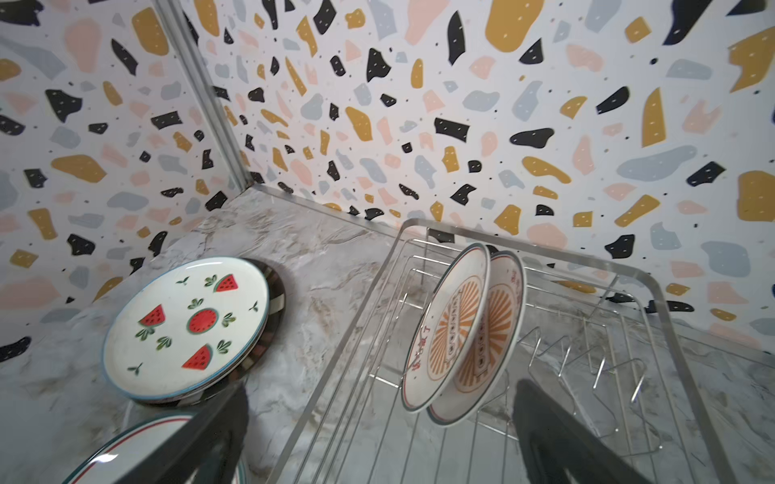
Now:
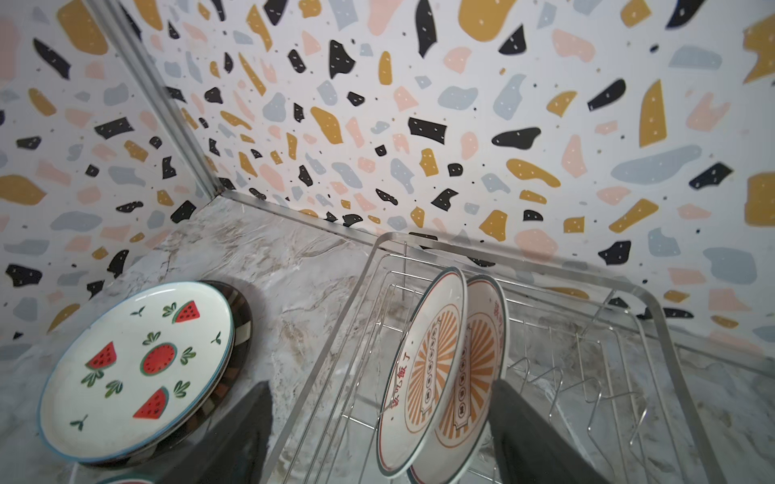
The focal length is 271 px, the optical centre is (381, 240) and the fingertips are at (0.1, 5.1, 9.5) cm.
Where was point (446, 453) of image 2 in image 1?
[463, 396]
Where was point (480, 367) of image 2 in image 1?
[497, 332]
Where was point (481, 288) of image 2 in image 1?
[503, 263]
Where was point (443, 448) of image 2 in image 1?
[461, 393]
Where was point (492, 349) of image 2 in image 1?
[509, 318]
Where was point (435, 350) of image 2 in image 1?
[457, 314]
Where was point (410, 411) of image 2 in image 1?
[435, 367]
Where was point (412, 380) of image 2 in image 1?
[435, 345]
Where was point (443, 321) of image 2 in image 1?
[464, 291]
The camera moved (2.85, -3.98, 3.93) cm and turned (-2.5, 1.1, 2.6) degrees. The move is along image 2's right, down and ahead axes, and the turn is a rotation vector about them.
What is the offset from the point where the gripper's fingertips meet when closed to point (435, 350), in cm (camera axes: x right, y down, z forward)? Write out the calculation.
Same point in image 1: (457, 314)
Lens distortion: small
Corrected for the turn = (457, 314) rotated by (2.5, -1.1, -2.6) degrees = (454, 298)
Shift in y = 298 - 350 = -52 px
Pixels from centre = 298 - 240 = 58 px
Depth = (focal length * move down - pixels from centre * move ahead) / shift = (271 * (-3.98) - 58 * 3.93) / (-52) = (-1078.58 - 227.94) / (-52) = -1306.52 / (-52) = 25.1 cm
Right of the camera: about 5.0 cm
Down from the camera: about 9.5 cm
From the fingertips = (right, down, depth) - fingertips = (5.0, 9.5, 25.1) - (0.1, 5.1, 9.5) = (4.9, 4.4, 15.6) cm
Is that point where the fingertips would close? no
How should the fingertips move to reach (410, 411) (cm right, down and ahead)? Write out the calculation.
Same point in image 1: (435, 367)
Lens distortion: small
Corrected for the turn = (435, 367) rotated by (2.5, -1.1, -2.6) degrees = (434, 350)
Shift in y = 350 - 411 = -61 px
Pixels from centre = 350 - 240 = 110 px
Depth = (focal length * move down - pixels from centre * move ahead) / shift = (271 * (-3.98) - 110 * 3.93) / (-61) = (-1078.58 - 432.3) / (-61) = -1510.88 / (-61) = 24.8 cm
Right of the camera: about 2.7 cm
Down from the camera: about 14.6 cm
From the fingertips = (right, down, depth) - fingertips = (2.7, 14.6, 24.8) - (0.1, 5.1, 9.5) = (2.6, 9.5, 15.3) cm
Is that point where the fingertips would close? no
